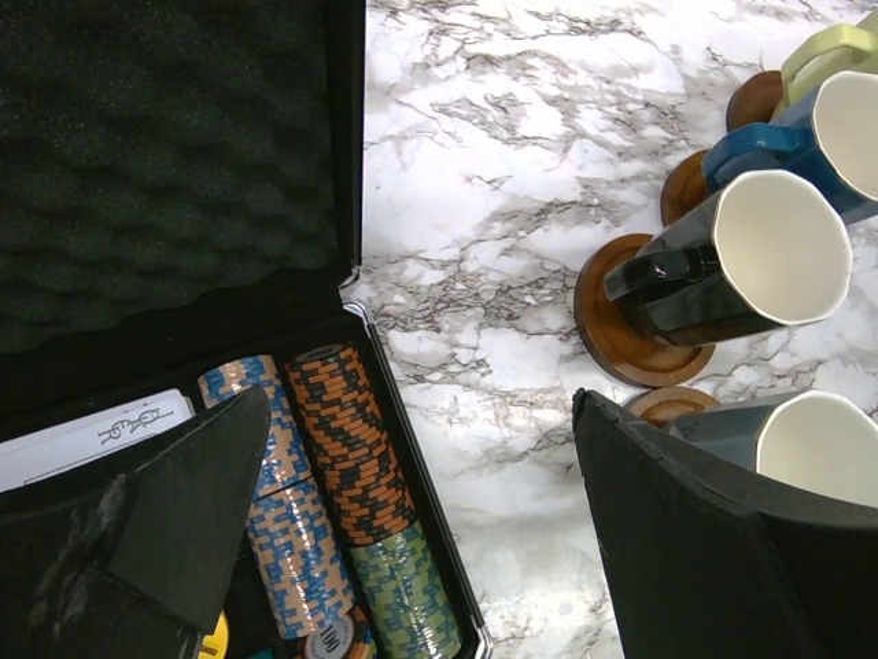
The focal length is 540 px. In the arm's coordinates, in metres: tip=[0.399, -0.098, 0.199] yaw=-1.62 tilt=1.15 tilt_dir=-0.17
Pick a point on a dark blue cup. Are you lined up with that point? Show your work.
Dark blue cup: pixel (821, 140)
Spot straight below the gripper: (366, 438)
Offset right in the image ~ 0.234 m
Offset up in the image ~ 0.157 m
Image right, in the arm's axes = (cos(yaw), sin(yaw)) = (cos(-1.62), sin(-1.62)) = (-0.049, -0.999)
Image up, in the arm's axes = (-sin(yaw), cos(yaw)) = (0.999, -0.049)
Move = offset right * image right + offset up * image up = 0.234 * (-0.049, -0.999) + 0.157 * (0.999, -0.049) = (0.145, -0.241) m
Goal = tip + move = (0.399, -0.098) + (0.145, -0.241) = (0.544, -0.339) m
Distance to move = sqrt(0.145**2 + (-0.241)**2) = 0.281 m
Lined up (within 0.02 m)? 0.281 >= 0.02, so no
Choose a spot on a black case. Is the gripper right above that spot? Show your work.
Black case: pixel (181, 137)
Spot straight below the gripper: (366, 438)
Offset right in the image ~ -0.079 m
Offset up in the image ~ 0.095 m
Image right, in the arm's axes = (cos(yaw), sin(yaw)) = (cos(-1.62), sin(-1.62)) = (-0.049, -0.999)
Image up, in the arm's axes = (-sin(yaw), cos(yaw)) = (0.999, -0.049)
Move = offset right * image right + offset up * image up = -0.079 * (-0.049, -0.999) + 0.095 * (0.999, -0.049) = (0.099, 0.074) m
Goal = tip + move = (0.399, -0.098) + (0.099, 0.074) = (0.498, -0.024) m
Distance to move = sqrt(0.099**2 + 0.074**2) = 0.124 m
Lined up (within 0.02 m)? 0.124 >= 0.02, so no
